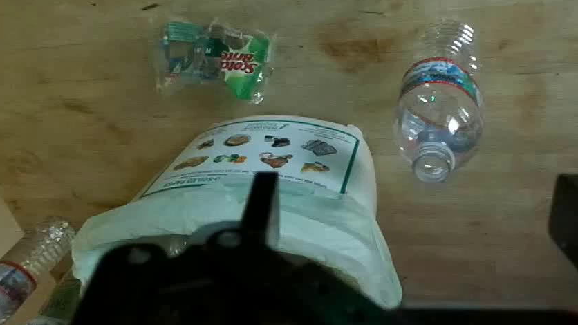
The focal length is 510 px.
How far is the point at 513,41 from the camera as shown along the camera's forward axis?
45.0 centimetres

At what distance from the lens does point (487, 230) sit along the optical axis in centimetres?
59.2

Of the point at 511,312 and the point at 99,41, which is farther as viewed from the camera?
the point at 99,41

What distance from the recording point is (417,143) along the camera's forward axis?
0.338 meters

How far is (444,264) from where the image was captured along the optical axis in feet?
2.107

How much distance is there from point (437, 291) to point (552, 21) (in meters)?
0.387

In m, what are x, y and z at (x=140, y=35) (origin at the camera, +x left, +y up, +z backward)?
(0.162, 0.139, -0.558)

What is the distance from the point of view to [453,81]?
355 millimetres

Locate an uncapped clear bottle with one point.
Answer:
(441, 99)

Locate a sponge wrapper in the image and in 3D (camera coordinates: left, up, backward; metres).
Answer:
(217, 58), at (0.074, 0.109, -0.527)

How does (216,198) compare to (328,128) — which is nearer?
(216,198)

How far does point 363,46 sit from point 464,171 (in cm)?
18.3

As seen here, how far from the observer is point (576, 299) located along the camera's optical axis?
618 millimetres

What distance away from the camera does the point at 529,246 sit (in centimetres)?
58.9

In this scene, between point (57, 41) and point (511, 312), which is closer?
point (511, 312)

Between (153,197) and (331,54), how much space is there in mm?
222

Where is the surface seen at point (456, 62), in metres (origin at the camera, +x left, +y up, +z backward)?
(-0.128, 0.076, -0.377)

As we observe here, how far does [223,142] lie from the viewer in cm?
52.6

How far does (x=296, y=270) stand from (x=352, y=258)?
0.958 feet
